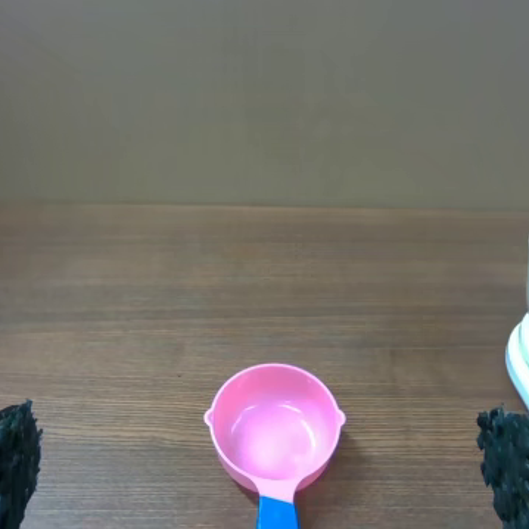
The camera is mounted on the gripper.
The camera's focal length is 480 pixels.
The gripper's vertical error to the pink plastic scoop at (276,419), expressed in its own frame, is 6 inches down.
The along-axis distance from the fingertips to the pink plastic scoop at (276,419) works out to 6 inches.
